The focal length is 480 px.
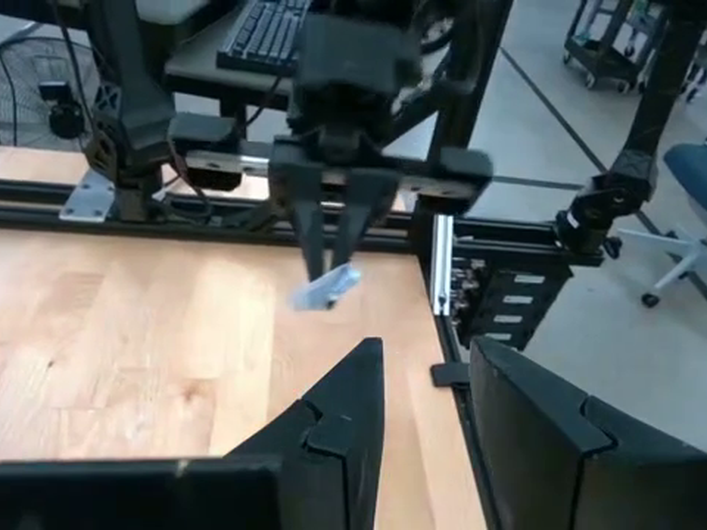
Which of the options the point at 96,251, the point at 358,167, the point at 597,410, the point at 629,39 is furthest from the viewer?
the point at 629,39

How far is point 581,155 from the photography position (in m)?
2.922

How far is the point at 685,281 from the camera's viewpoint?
6.904 feet

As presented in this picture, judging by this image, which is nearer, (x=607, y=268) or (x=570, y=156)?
(x=607, y=268)

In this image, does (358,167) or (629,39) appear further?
(629,39)

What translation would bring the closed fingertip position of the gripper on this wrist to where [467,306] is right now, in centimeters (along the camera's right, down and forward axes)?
(15.8, 4.4, 61.0)

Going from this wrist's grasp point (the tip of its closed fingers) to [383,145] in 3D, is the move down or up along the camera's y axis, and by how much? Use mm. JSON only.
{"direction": "up", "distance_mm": 91}

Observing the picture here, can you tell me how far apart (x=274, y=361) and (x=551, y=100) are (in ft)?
12.328

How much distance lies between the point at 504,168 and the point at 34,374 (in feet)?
8.371

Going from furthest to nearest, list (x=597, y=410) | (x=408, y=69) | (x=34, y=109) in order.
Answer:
(x=34, y=109), (x=408, y=69), (x=597, y=410)

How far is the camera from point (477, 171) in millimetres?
282

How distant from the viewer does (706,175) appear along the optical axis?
1748 mm

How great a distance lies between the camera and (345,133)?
0.266 metres

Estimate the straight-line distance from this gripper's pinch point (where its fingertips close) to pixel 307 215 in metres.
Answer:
0.167

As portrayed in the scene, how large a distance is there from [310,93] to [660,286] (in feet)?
7.130

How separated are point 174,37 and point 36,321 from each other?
58.1 centimetres

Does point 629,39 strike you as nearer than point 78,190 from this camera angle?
No

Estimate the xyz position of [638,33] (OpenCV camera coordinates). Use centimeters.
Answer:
(239.9, -195.4, 386.7)

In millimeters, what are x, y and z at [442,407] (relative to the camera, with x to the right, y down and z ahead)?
(89, 141, 469)

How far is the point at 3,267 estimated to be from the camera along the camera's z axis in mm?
529

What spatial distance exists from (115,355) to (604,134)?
3546 mm

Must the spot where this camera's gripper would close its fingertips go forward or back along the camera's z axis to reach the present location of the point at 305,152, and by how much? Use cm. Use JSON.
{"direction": "forward", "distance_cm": 15.9}

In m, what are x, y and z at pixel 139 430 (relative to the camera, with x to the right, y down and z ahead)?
(-0.182, 0.141, 0.413)

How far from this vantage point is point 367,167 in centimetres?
27.3

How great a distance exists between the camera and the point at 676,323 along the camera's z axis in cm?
188.6

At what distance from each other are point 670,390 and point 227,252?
5.545 feet

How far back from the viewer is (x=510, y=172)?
260.3cm
